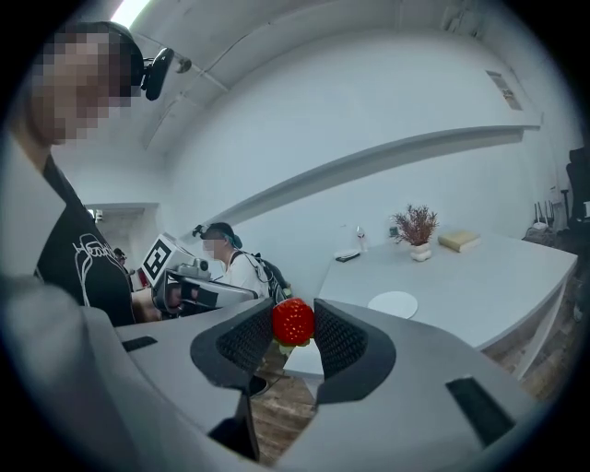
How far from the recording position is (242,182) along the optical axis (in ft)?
4.056

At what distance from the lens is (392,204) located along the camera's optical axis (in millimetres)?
949

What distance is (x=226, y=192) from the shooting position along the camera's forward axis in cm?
132.5

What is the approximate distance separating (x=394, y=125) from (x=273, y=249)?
4.827 feet

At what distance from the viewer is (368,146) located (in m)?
0.831

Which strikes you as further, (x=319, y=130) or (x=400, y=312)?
(x=319, y=130)

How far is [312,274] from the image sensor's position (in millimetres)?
1252

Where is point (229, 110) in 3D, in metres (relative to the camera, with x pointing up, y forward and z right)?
(1.434, 1.205, -0.758)

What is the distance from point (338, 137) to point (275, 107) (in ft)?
2.287

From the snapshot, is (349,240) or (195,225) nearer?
(349,240)

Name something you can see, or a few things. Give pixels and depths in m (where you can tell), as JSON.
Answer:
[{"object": "plate", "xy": [394, 303], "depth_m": 0.352}, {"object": "yellow book", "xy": [460, 241]}, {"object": "small potted plant", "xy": [416, 231], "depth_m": 0.512}, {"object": "red strawberry", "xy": [292, 323], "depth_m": 0.098}]

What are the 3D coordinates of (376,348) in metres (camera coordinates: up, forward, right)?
(-0.048, 0.043, 0.034)

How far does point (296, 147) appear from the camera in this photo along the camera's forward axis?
3.333ft

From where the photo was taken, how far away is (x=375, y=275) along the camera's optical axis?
590 mm

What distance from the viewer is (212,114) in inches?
51.26

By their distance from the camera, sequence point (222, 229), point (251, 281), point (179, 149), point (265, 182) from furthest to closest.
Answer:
point (179, 149) > point (265, 182) > point (222, 229) > point (251, 281)

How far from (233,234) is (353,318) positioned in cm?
101.1

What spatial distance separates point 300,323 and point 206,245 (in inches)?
38.52
